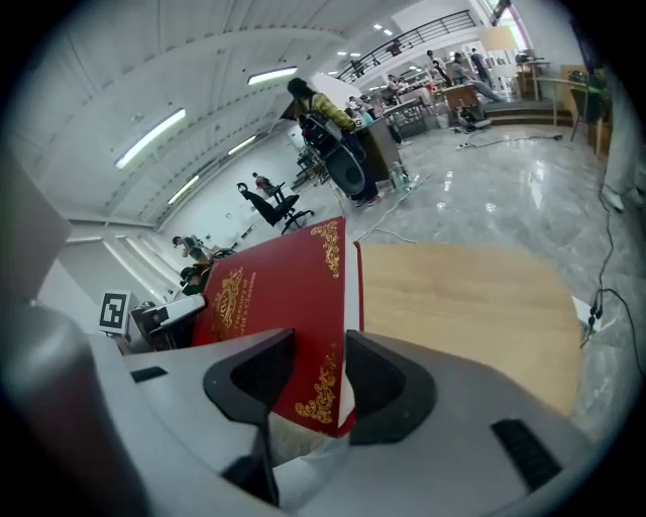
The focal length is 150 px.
* **closest to lens, the book at (273, 292) or pixel (268, 134):** The book at (273, 292).
* **closest to lens, pixel (357, 347) or pixel (384, 139):** Pixel (357, 347).
* **closest to lens, pixel (223, 191) or pixel (370, 188):** Pixel (370, 188).
* **pixel (383, 136) range from camera:** 1.32 m.
* **viewer distance to pixel (398, 197):** 1.40 m.
* **3D distance between pixel (384, 139) and the book at (273, 292):** 1.88 m.
